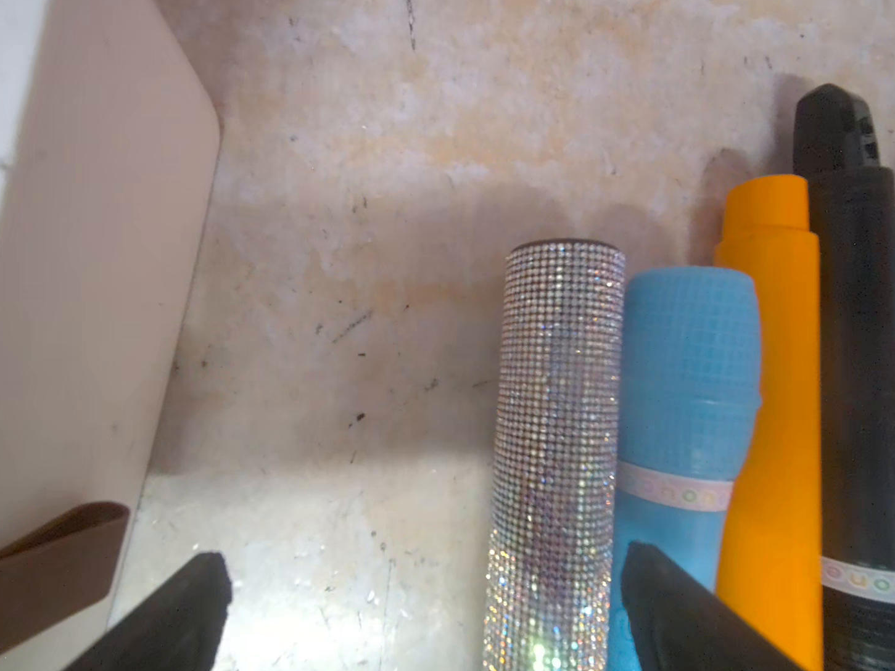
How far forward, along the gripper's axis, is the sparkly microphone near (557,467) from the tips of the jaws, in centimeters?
approx. 3.6cm

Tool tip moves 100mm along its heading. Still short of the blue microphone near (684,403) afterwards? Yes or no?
no

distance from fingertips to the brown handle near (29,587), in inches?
approx. 3.3in

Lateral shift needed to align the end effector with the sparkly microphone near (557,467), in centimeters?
right 4.1cm

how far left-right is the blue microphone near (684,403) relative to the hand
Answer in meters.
right 0.080m

